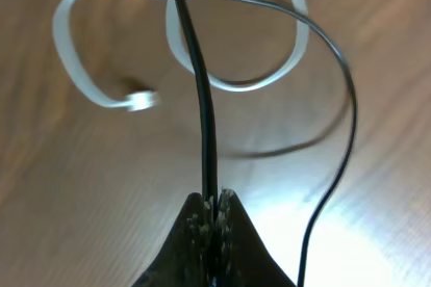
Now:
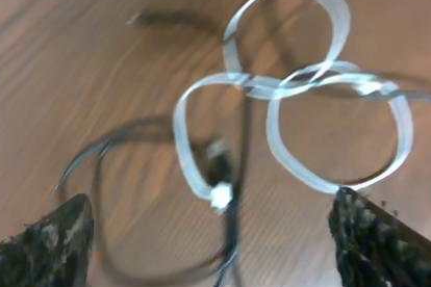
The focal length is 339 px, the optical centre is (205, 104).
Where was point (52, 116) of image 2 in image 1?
out of view
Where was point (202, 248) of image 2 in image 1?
[117, 163]
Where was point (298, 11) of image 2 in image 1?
out of view
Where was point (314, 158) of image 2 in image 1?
[223, 63]
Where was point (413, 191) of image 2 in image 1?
[312, 87]
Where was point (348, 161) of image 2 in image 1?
[255, 63]
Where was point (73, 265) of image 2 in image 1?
on the gripper
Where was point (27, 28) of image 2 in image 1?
out of view
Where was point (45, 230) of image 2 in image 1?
on the gripper
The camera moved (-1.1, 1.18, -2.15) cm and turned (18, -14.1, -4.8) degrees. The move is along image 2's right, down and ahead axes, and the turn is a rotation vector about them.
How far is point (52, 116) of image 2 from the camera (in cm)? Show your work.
Match in image 1: out of view, so can't triangulate
Estimated depth ≈ 35.0 cm
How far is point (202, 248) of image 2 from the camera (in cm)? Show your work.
Match in image 1: (117, 163)
Lens distortion: small
With the camera's turn undone = (117, 163) rotated by (-18, 14.1, 4.8) degrees = (189, 274)
Parallax in y = 274 − 248 = 26 px
Pixels from centre = 274 − 104 = 170 px
Depth = (focal length × move down − pixels from centre × move ahead) ÷ parallax = (339 × 1.18 − 170 × (-2.15)) ÷ 26 = (400.02 − (-365.5)) ÷ 26 = 765.52 ÷ 26 = 29.4 cm
